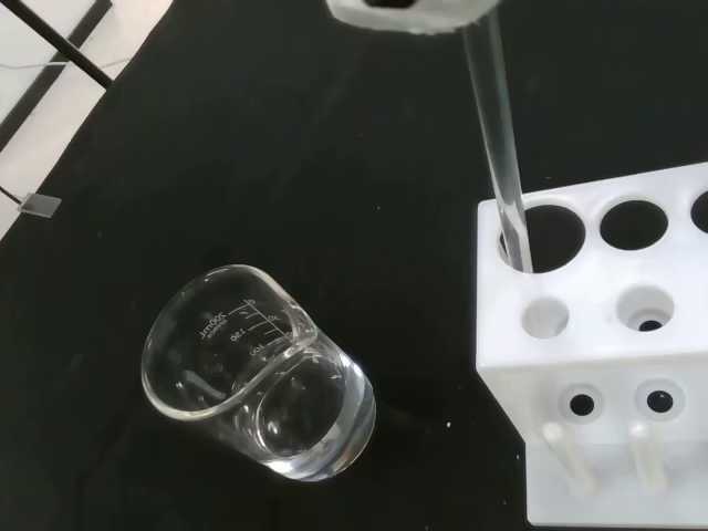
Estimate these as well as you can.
Depth reading at the surface at [688, 123]? (in inches) Answer in JSON.

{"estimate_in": 13.7}

Depth reading at the surface at [691, 261]? (in inches) Answer in JSON.

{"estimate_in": 8.5}

Depth reading at the surface at [312, 132]? (in inches) Answer in JSON.

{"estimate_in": 18.3}

